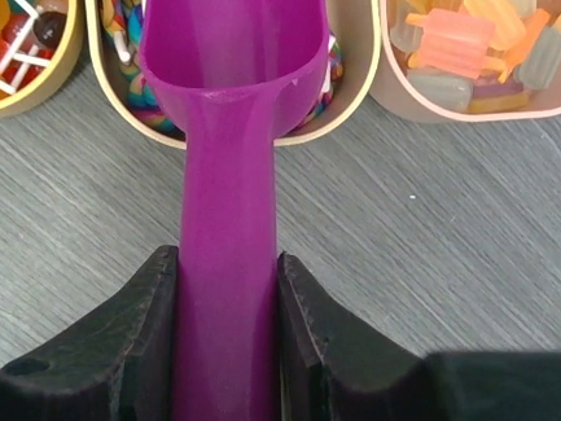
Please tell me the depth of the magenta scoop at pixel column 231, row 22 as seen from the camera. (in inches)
7.8 in

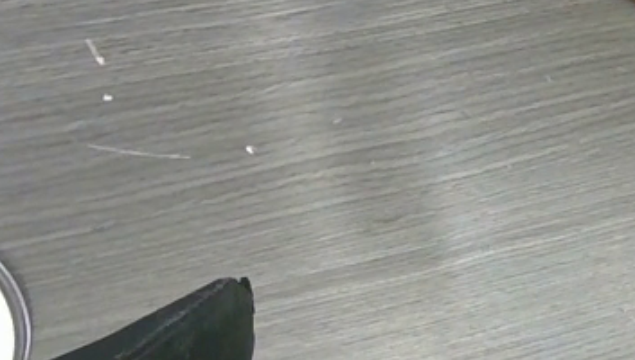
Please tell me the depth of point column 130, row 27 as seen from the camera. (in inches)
12.8 in

